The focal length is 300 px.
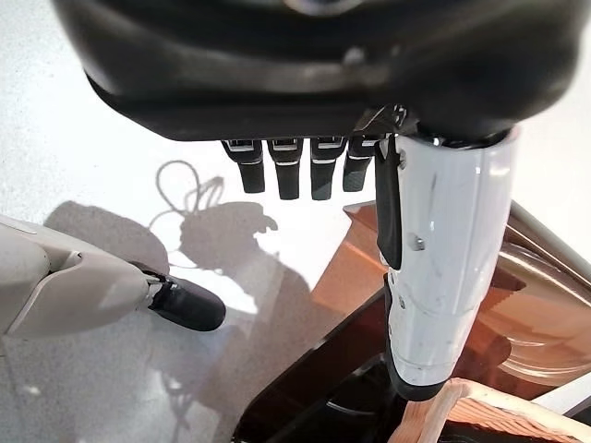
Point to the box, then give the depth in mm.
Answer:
(350, 277), 589 mm

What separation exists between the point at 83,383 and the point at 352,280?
455 mm

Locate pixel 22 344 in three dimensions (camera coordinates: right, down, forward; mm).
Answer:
(-390, 178, 413)

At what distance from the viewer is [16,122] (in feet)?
1.52

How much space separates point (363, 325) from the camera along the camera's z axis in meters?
0.34

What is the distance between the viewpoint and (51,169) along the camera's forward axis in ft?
1.52

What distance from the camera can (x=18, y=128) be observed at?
1.522ft

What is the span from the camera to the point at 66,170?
0.47 m

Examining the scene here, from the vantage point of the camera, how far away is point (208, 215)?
20.63 inches

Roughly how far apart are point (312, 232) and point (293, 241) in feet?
0.14

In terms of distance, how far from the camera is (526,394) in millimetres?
442

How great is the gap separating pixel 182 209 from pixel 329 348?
1.078 ft

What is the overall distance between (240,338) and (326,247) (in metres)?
0.22

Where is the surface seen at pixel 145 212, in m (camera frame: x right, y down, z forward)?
(-0.260, -0.007, 0.493)

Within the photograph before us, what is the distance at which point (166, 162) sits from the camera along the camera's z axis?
20.49 inches
